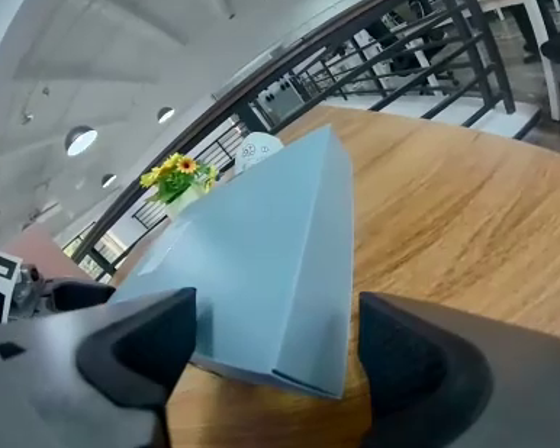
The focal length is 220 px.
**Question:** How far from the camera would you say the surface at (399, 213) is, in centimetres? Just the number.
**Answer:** 15.7

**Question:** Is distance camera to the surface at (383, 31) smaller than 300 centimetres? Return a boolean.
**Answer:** True

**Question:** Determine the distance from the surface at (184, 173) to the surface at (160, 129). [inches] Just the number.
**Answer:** 275.4

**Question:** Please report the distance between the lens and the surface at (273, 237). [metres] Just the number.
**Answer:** 0.114

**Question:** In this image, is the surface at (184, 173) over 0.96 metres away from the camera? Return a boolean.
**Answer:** False

